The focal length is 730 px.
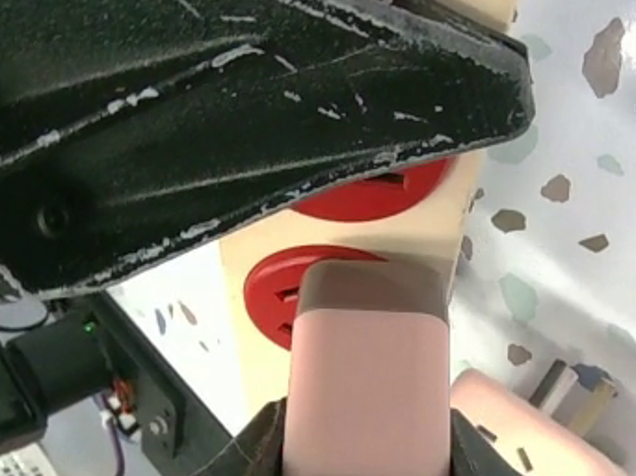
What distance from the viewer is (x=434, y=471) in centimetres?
10.7

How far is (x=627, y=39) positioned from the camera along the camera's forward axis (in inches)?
7.77

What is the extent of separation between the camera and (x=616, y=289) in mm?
221

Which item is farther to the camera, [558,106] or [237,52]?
[558,106]

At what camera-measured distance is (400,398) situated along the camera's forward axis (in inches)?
4.46

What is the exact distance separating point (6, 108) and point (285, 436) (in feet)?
0.20

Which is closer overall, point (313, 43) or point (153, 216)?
point (313, 43)

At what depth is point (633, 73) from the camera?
0.651 feet

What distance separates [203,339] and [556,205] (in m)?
0.28

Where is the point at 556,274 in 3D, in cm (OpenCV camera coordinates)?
(7.9, 1.2, 23.7)

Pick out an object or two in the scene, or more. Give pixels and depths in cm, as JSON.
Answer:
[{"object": "plug", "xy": [359, 367], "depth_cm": 11.7}]

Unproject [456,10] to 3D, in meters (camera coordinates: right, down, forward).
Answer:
(0.018, -0.028, 0.095)

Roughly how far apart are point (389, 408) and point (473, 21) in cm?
5.7

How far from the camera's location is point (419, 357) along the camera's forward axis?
11.7 cm

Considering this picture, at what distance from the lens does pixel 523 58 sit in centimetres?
9.3

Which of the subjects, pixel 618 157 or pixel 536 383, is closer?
pixel 618 157

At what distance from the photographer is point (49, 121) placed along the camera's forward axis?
9.8 cm

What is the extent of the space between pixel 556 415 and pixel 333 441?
170mm
